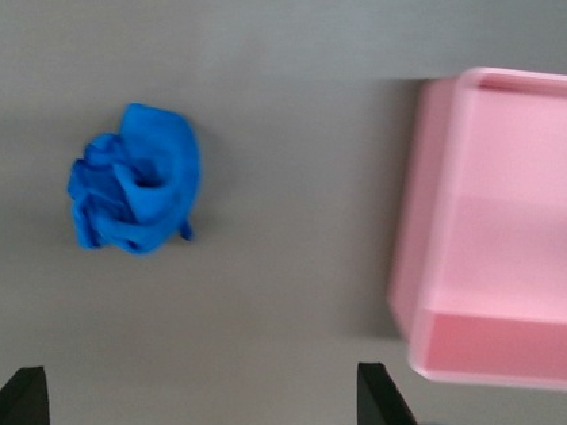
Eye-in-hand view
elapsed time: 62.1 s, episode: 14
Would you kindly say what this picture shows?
The picture shows a bunched-up blue cloth and an empty-looking pink container on a grey surface, seen from above a gripper.
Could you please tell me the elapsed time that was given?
The elapsed time given is 62.1 s.
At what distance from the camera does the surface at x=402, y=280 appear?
47.6 centimeters.
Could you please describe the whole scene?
A crumpled blue cloth lies on a plain grey surface, with an open pink container to its right that is partly cut off by the edge of the photo. Two dark gripper tips are visible along the bottom edge.
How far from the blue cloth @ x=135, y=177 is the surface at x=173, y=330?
16.7 centimeters.
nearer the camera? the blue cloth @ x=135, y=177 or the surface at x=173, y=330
The blue cloth @ x=135, y=177.
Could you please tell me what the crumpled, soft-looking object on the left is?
It appears to be a bunched-up piece of cloth.
